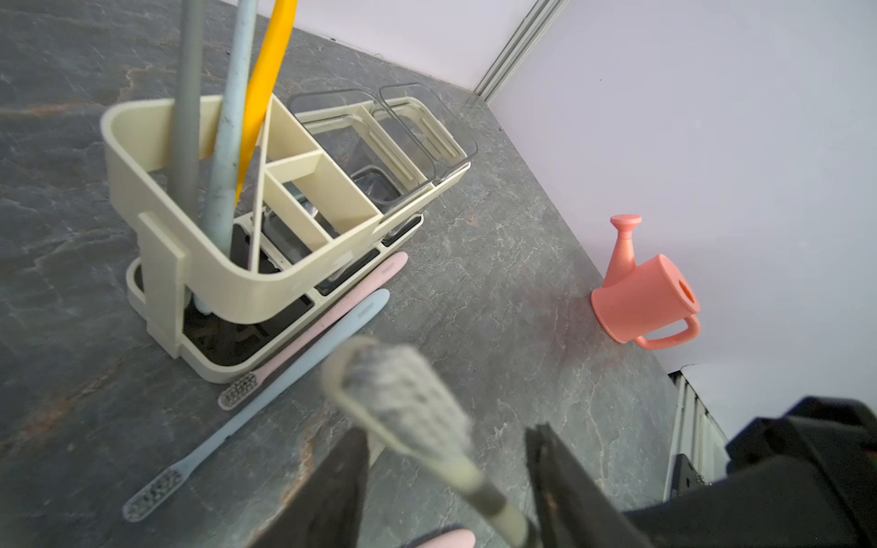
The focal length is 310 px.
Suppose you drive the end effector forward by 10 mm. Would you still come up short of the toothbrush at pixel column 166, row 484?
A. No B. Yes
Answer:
B.
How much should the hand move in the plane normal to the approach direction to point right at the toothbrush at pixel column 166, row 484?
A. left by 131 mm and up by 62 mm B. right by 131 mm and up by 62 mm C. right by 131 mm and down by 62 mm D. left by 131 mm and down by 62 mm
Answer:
D.
